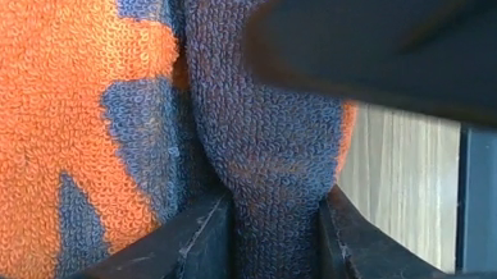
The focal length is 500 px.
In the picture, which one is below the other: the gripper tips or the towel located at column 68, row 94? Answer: the gripper tips
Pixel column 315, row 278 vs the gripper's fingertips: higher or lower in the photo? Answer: lower
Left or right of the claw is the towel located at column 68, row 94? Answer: left
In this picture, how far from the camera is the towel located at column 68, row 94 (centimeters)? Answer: 10.8
